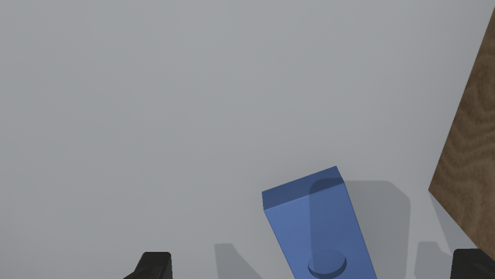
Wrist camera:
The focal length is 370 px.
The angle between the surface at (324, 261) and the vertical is 90°.
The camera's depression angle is 66°.
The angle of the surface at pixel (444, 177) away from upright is 0°.
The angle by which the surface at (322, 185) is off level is 89°.
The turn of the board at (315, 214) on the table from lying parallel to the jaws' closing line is 69°.
